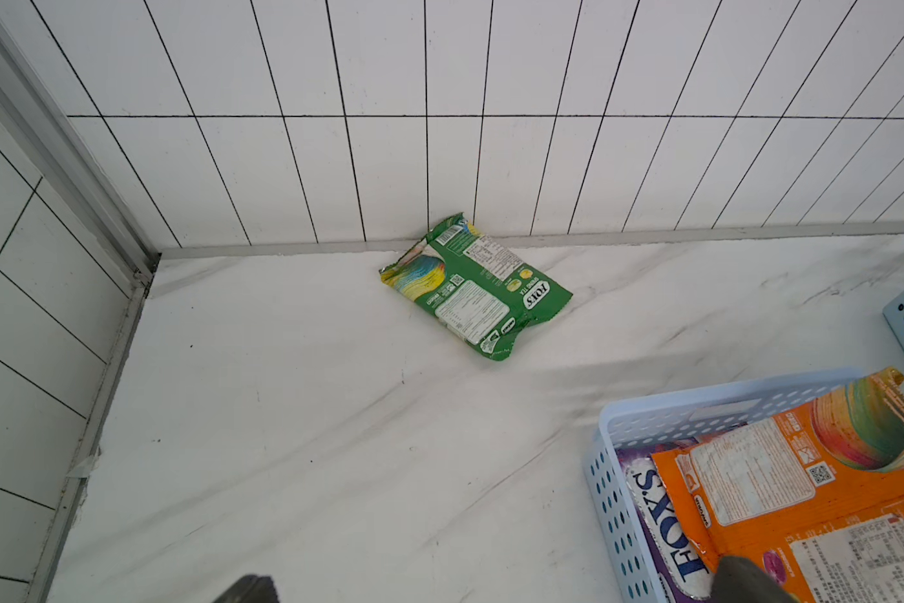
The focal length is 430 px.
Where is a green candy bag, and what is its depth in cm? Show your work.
Location: (459, 274)
Opposite edges: (416, 243), (529, 325)
Apparent size = sqrt((529 - 416)**2 + (325 - 243)**2) = 140 px
True size ~ 15.7 cm
Distance = focal length * true size / apparent size = 430 * 15.7 / 140 = 48.2 cm
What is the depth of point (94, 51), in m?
0.354
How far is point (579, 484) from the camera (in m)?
0.389
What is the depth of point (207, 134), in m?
0.416
